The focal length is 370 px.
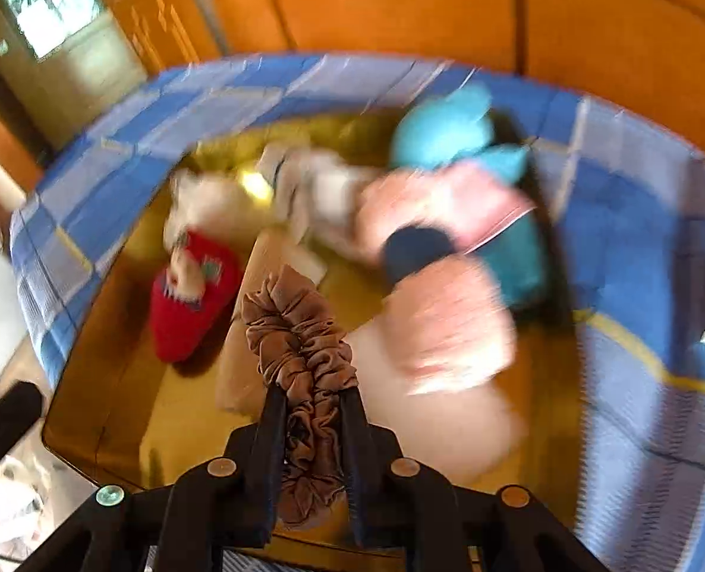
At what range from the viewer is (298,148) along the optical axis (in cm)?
23.2

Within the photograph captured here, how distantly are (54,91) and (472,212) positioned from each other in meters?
3.59

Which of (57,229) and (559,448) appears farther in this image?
(57,229)

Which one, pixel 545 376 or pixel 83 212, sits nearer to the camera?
pixel 545 376

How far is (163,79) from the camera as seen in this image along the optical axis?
62.3cm

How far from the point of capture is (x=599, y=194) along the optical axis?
0.23 meters

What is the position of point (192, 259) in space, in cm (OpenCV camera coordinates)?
(-10.2, -1.7, 21.8)

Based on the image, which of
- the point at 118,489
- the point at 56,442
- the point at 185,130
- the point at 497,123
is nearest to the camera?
the point at 118,489

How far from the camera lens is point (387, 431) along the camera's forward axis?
3.67 inches

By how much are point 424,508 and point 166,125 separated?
1.857 ft

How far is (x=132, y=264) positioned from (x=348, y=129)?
19.4 centimetres

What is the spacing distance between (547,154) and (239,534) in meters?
0.32

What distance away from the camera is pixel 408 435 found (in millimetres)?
151

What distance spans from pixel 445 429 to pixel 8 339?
5.447 feet

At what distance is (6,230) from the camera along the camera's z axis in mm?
932

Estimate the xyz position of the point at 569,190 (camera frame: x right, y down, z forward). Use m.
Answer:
(0.167, -0.073, 0.237)

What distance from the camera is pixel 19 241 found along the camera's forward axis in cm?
40.8

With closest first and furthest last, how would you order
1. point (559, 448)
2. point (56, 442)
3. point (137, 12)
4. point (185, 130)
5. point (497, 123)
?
point (559, 448), point (56, 442), point (497, 123), point (185, 130), point (137, 12)

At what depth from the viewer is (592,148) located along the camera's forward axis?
26.0cm

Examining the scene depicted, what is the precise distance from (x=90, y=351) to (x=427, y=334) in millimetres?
208

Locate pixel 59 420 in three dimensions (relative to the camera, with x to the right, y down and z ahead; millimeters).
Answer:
(-177, 82, 159)

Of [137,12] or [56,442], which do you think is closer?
[56,442]

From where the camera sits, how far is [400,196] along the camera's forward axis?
188mm
